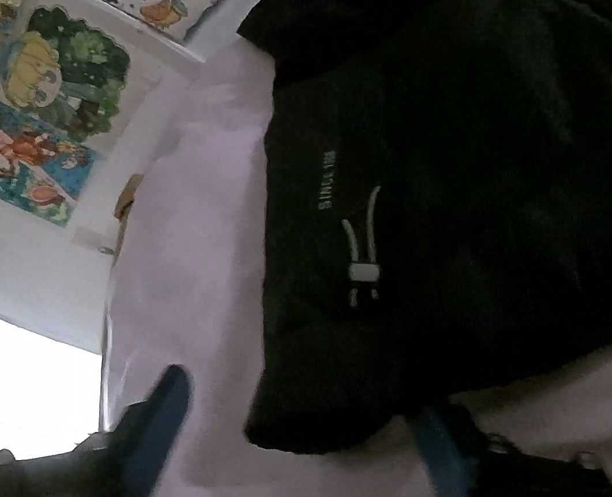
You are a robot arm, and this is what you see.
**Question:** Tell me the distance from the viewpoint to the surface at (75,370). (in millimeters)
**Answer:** 1053 mm

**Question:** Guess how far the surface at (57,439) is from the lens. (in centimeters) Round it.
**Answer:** 104 cm

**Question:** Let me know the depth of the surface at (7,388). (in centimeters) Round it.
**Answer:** 92 cm

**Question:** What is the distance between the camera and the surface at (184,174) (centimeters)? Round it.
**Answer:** 34 cm

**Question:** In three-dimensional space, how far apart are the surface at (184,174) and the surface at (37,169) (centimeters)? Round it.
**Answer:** 60 cm

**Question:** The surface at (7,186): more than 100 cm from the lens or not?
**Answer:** no

